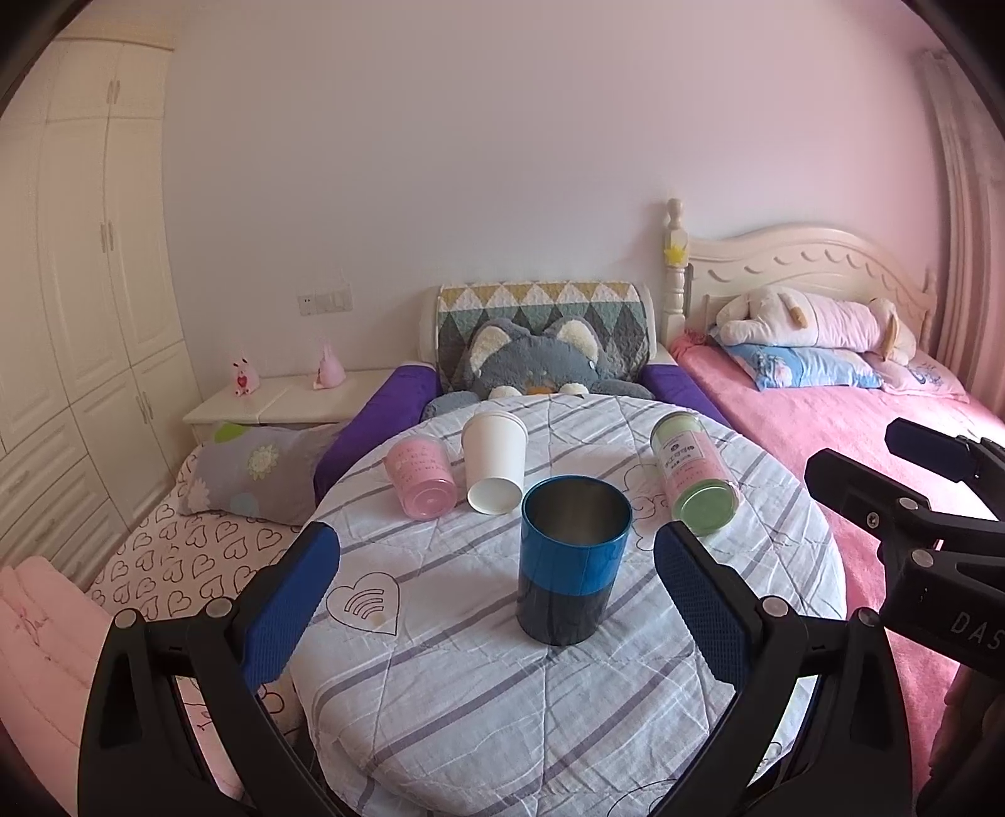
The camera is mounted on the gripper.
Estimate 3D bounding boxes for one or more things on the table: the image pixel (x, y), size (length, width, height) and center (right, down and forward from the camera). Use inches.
- blue metal tumbler: [575, 529]; [2.6, 2.5, 4.1]; [1.8, 4.1, 9.2] in

